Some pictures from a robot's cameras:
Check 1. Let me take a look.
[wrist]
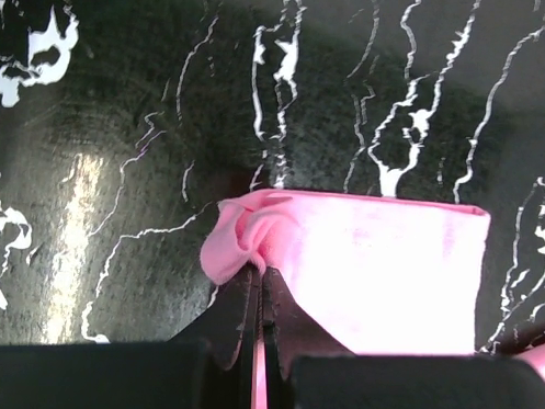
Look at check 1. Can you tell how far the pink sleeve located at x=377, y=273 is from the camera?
about 197 millimetres
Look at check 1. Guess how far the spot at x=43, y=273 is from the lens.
about 177 millimetres
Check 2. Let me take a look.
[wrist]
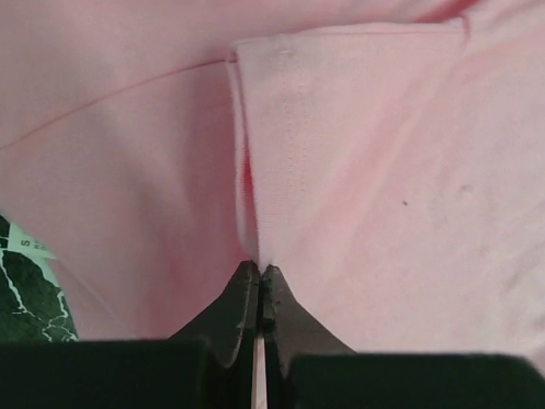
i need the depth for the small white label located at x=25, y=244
about 164 millimetres
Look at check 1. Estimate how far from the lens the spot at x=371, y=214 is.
about 191 millimetres
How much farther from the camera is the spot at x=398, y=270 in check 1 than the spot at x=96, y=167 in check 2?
38 millimetres
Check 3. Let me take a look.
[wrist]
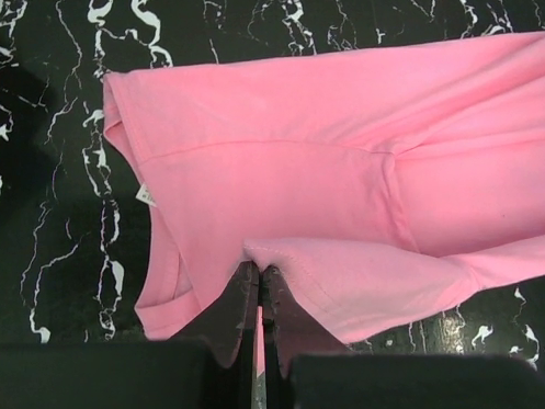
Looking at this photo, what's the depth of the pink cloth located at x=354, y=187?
about 365 millimetres
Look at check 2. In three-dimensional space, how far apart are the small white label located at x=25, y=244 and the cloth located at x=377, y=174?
about 153 millimetres
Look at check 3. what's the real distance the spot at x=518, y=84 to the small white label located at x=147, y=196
about 353 millimetres
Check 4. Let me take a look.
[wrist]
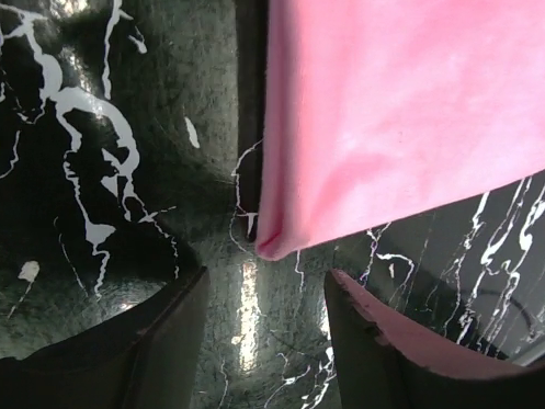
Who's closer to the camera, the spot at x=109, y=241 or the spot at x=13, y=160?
the spot at x=13, y=160
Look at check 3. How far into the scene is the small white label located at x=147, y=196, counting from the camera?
about 353 millimetres
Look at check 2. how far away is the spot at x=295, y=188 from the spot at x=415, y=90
about 73 millimetres
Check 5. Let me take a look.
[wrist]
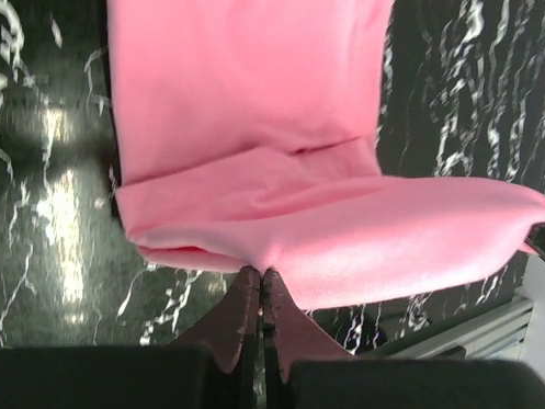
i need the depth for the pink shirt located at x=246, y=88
about 286 millimetres
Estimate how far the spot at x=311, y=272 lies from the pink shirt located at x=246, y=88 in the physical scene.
about 170 millimetres
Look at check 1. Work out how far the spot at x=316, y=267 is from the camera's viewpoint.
about 192 millimetres
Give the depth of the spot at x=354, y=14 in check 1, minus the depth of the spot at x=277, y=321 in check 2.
88 millimetres
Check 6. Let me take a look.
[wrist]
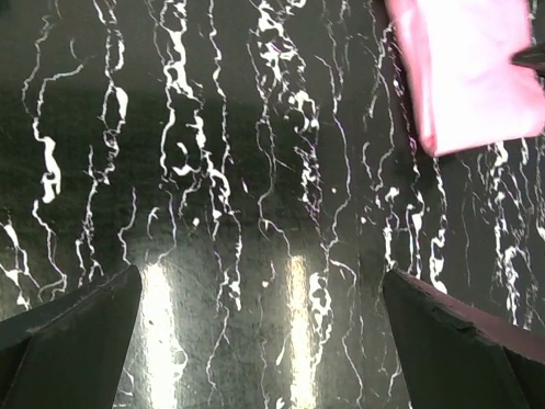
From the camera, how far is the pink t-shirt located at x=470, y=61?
about 537 millimetres
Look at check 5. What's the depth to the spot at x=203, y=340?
about 80 millimetres
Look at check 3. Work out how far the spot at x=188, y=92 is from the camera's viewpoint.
about 366 millimetres
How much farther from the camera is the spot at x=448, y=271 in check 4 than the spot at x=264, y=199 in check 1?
76 millimetres
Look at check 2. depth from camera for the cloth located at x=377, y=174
about 201 millimetres
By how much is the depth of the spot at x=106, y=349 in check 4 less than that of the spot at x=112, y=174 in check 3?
282 millimetres
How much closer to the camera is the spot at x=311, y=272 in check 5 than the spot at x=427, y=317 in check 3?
199 millimetres
